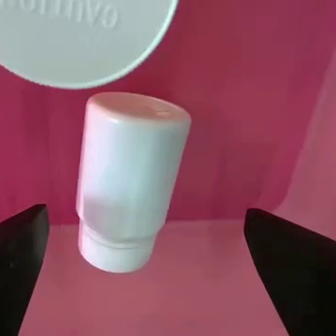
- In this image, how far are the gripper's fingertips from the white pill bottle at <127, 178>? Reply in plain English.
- Measured at the fingertips, my distance to the white pill bottle at <127, 178> is 0.019 m.
